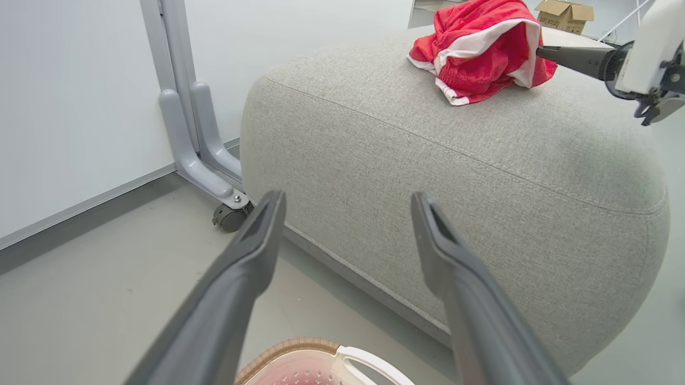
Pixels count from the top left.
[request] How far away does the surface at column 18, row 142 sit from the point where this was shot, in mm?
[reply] The camera is 445 millimetres from the surface at column 18, row 142.
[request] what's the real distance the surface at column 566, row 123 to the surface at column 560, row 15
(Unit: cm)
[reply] Straight line: 322.8 centimetres.
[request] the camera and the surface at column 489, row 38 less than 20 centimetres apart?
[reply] no
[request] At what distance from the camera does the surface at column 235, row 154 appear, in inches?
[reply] 30.9 inches, roughly.
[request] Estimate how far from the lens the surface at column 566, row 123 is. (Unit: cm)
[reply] 34.2 centimetres or so.
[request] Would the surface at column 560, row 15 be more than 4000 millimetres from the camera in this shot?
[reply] no
